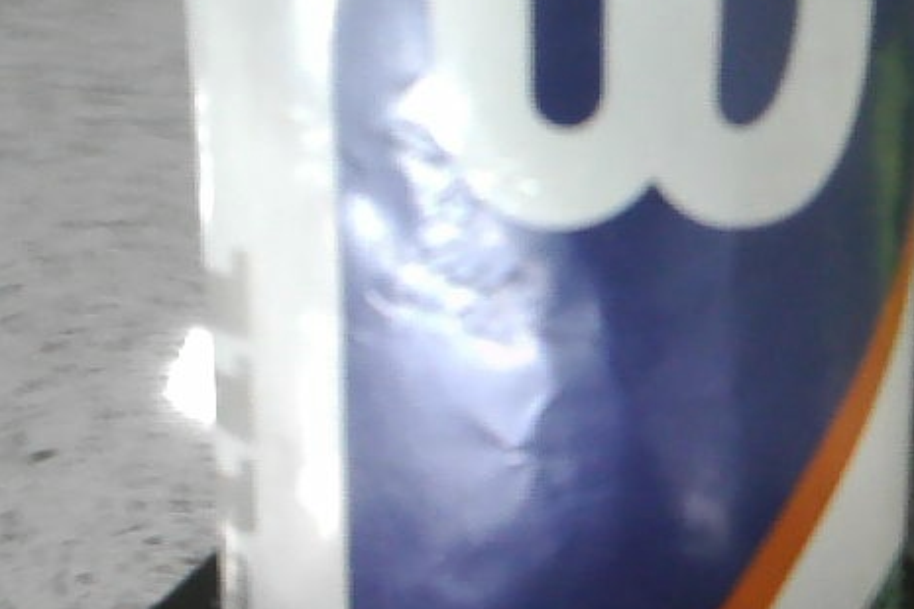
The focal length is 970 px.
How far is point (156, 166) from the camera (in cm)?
20.8
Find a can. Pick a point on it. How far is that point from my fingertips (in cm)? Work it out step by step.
Where the fingertips would meet: at (549, 588), depth ≈ 11.7 cm
Can: at (559, 207), depth ≈ 7.0 cm
Forward = object depth − fingertip depth = 7.0 − 11.7 = -4.7 cm
Right of the fingertips ≈ 0.0 cm
Down from the fingertips ≈ -4.0 cm
Distance = √(forward² + right² + down²) = √((-4.7)² + 0.0² + (-4.0)²) = 6.2 cm
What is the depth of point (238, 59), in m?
0.07
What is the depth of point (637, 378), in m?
0.07
